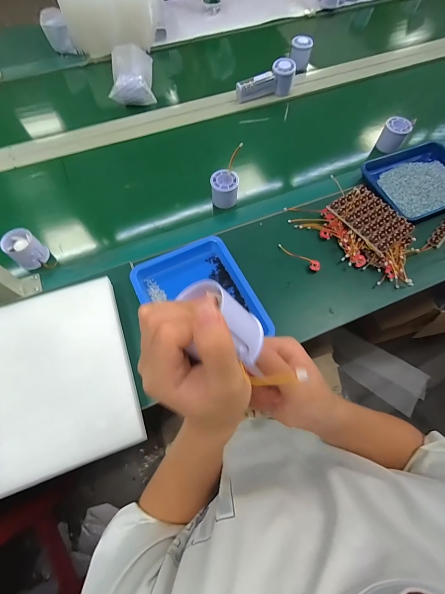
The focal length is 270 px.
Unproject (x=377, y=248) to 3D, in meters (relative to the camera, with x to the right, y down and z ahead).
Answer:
(0.274, -0.085, 0.480)

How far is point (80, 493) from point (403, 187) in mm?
1355

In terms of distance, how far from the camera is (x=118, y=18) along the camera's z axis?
30.23 inches

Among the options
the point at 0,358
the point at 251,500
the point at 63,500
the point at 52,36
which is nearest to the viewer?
the point at 251,500

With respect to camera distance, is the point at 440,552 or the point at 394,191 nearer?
the point at 440,552

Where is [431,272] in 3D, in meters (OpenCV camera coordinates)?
(0.397, -0.047, 0.517)

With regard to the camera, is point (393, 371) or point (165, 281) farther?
point (393, 371)

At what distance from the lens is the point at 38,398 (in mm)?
413

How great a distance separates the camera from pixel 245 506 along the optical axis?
229 millimetres

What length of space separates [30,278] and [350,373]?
1190 millimetres

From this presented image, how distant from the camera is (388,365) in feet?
3.814

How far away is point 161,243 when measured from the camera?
565 mm

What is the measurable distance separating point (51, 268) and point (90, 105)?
733 millimetres

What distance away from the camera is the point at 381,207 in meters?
0.518

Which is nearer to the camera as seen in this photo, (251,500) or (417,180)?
(251,500)

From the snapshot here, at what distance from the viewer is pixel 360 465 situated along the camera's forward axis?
264mm

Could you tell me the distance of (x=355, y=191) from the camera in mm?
534

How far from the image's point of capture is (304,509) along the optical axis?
8.69 inches

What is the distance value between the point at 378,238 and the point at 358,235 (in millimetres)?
31

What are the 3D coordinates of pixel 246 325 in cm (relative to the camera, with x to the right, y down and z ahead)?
(1.8, 2.1, 19.8)

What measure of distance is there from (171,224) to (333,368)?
1.739ft

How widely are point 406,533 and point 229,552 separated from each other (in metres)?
0.122

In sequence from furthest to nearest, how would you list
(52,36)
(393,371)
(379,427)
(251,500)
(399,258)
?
1. (393,371)
2. (52,36)
3. (399,258)
4. (379,427)
5. (251,500)
